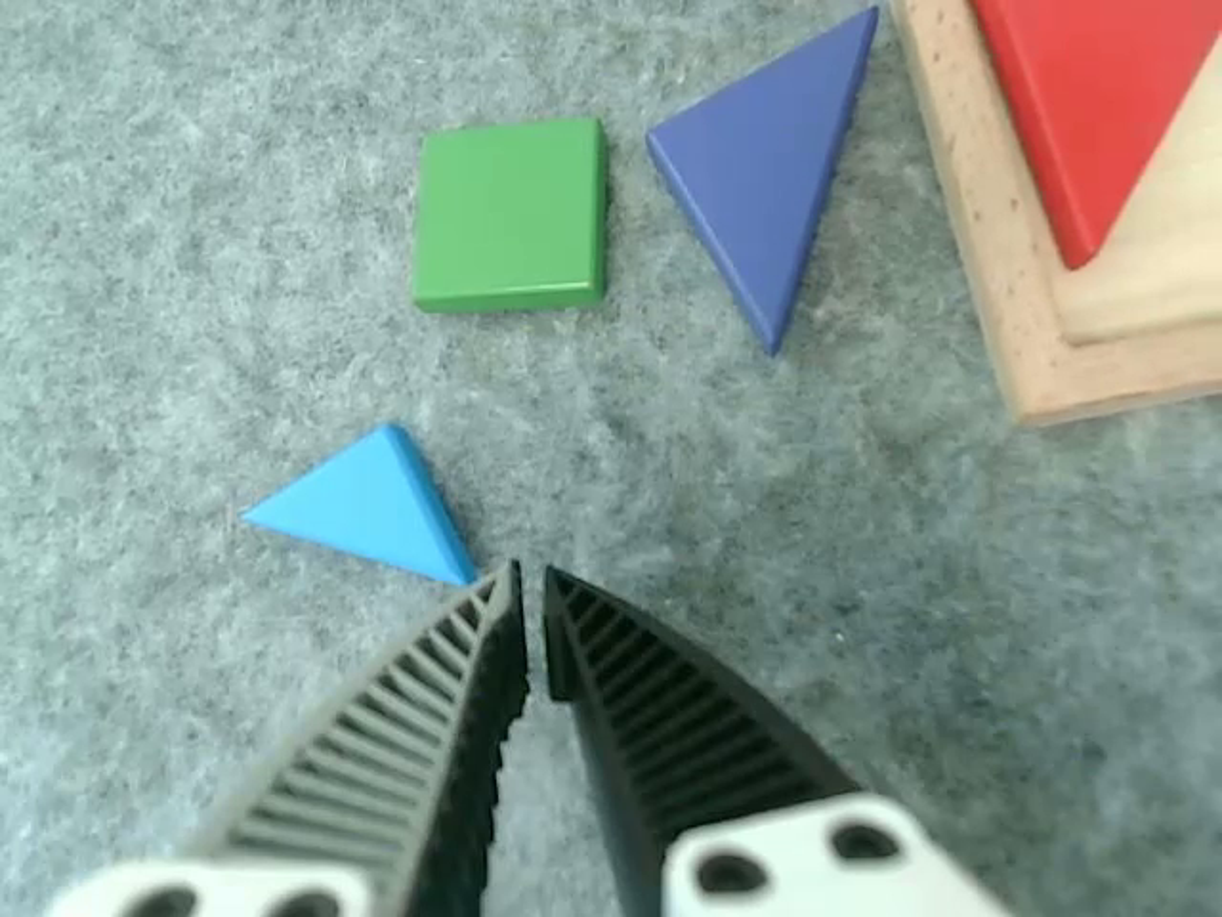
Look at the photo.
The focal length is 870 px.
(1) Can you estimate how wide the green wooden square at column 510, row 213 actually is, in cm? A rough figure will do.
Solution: 4
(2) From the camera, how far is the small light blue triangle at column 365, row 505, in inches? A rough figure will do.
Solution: 6
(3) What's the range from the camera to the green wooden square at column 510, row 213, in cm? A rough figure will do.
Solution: 16
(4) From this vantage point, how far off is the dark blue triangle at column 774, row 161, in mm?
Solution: 159
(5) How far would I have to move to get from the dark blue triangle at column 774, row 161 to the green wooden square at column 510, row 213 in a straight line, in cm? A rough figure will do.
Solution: 5
